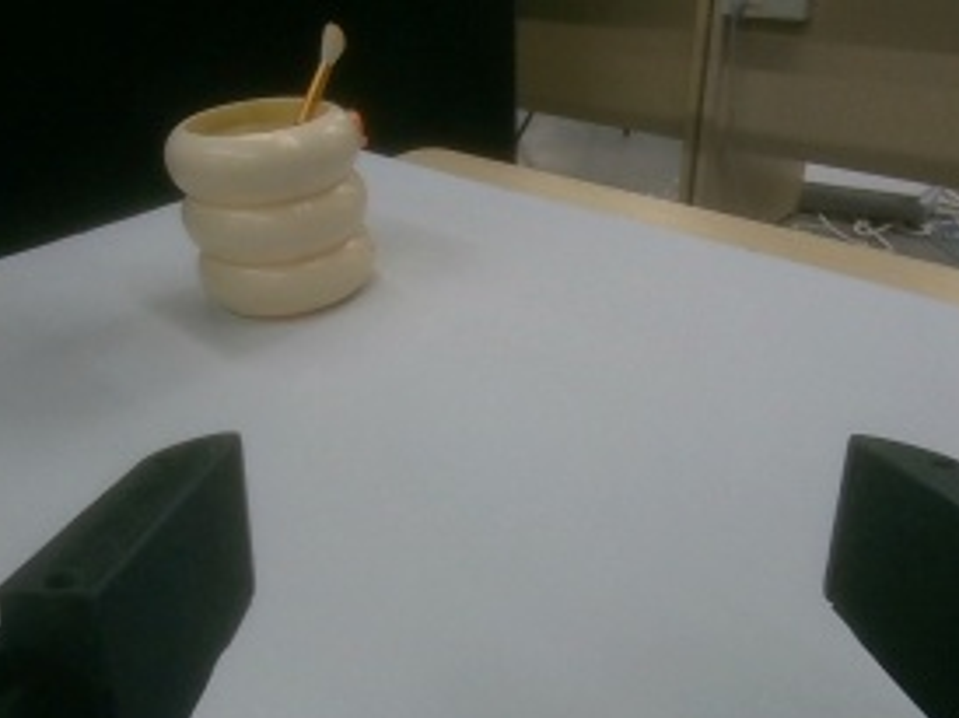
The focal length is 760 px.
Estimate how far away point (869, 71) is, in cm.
142.7
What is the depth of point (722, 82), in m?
1.638
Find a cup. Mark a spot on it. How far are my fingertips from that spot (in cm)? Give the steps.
Where the fingertips would meet: pixel (527, 464), depth ≈ 11.2 cm
Cup: pixel (264, 176), depth ≈ 37.6 cm
Forward = object depth - fingertip depth = 37.6 - 11.2 = 26.4 cm
Right of the fingertips ≈ -10.9 cm
Down from the fingertips ≈ -12.7 cm
Distance = √(forward² + right² + down²) = √(26.4² + (-10.9)² + (-12.7)²) = 31.3 cm
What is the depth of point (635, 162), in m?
2.532
